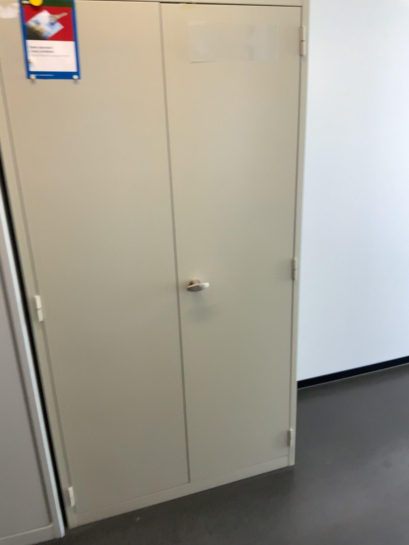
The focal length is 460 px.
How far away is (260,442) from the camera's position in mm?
2008

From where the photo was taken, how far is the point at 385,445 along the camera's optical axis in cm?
218

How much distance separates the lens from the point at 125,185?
1.49m

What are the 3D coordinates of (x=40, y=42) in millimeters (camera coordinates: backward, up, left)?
(-1292, 633, 461)

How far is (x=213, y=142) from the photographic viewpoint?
153cm

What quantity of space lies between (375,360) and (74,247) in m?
2.04

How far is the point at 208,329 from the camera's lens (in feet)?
5.76

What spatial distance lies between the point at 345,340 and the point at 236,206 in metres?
1.40

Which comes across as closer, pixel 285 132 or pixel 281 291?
pixel 285 132

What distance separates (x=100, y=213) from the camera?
1.49 metres

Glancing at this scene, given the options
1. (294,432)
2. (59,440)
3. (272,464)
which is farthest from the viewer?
(294,432)

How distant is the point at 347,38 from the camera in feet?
6.88

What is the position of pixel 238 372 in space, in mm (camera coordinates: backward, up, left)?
(-1855, -430, -142)

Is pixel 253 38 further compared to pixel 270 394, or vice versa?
pixel 270 394

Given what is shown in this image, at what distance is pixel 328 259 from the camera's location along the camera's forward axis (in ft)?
8.02

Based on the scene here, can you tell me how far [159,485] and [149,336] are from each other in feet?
2.29

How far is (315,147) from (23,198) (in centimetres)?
140

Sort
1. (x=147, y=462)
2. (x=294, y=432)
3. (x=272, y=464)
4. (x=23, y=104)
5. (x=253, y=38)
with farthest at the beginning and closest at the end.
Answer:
1. (x=294, y=432)
2. (x=272, y=464)
3. (x=147, y=462)
4. (x=253, y=38)
5. (x=23, y=104)

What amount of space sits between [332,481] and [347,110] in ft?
5.60

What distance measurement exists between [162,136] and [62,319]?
0.70 meters

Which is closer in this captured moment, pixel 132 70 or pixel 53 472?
pixel 132 70

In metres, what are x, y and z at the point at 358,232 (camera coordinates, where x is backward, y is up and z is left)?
(-2.45, 0.18, -0.83)

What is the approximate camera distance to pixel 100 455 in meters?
1.77
